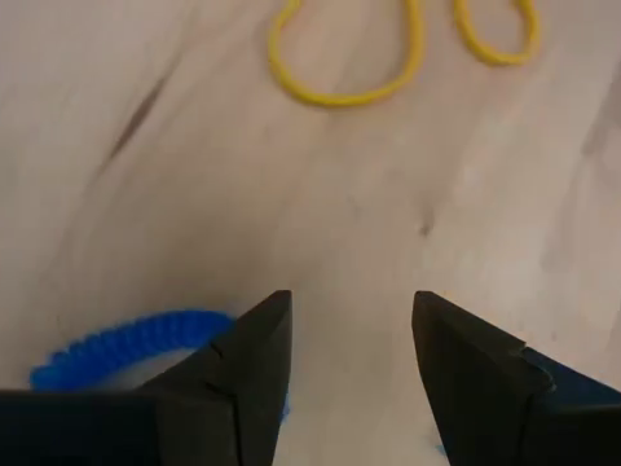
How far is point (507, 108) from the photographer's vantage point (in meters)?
0.15

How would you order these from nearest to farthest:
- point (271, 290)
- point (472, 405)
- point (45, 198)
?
point (472, 405) → point (45, 198) → point (271, 290)

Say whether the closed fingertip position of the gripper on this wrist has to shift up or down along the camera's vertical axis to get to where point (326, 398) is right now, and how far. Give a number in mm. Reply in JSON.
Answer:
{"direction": "down", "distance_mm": 31}

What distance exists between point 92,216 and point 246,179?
40 mm

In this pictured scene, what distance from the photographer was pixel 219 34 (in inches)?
4.40

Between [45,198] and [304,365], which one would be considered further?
[304,365]

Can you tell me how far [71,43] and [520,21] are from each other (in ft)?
0.46

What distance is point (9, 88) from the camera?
97mm

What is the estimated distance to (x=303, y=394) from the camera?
0.412 feet

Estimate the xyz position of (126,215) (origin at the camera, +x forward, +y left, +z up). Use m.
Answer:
(0.106, 0.047, 0.004)

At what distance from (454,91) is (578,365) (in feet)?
0.39

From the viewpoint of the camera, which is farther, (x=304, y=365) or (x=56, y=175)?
(x=304, y=365)

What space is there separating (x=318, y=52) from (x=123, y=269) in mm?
81

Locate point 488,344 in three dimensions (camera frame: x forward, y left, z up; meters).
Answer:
(0.074, -0.032, -0.020)

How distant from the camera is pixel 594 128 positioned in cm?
16.1

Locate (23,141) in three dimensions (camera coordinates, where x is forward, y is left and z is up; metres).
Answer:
(0.098, 0.067, 0.021)

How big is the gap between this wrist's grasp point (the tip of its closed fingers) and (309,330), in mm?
21

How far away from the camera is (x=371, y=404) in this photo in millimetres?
134

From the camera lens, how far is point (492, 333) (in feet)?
0.26

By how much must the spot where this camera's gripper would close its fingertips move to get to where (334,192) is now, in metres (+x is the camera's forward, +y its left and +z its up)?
(0.016, 0.004, 0.032)

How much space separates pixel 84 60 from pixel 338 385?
4.44 inches

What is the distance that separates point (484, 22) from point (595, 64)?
5.5cm

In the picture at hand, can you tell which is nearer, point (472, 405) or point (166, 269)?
point (472, 405)

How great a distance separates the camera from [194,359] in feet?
0.22

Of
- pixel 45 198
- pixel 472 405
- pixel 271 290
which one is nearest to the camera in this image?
pixel 472 405

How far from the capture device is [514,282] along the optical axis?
15.1 cm

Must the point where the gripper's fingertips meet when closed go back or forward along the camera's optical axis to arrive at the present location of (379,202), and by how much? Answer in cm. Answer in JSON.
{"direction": "forward", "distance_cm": 2.1}
